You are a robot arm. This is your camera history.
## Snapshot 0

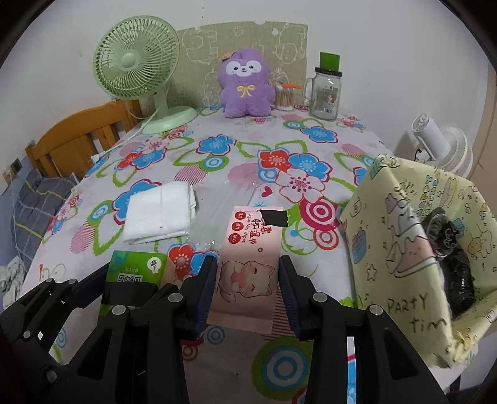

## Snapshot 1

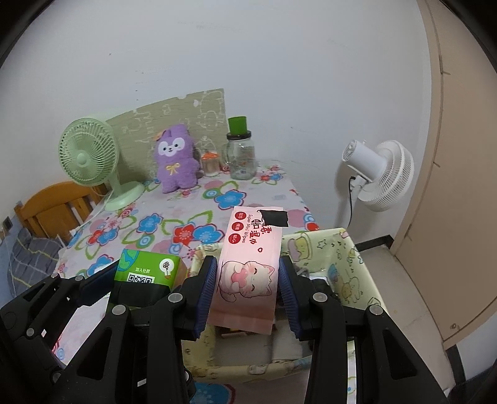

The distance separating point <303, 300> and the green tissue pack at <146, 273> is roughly 0.100 m.
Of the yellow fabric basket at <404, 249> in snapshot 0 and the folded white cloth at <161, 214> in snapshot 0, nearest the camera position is the yellow fabric basket.
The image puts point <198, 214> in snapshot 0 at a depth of 0.228 m.
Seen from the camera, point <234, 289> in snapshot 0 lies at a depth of 0.111 m.
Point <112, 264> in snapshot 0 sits 0.118 m from the camera.
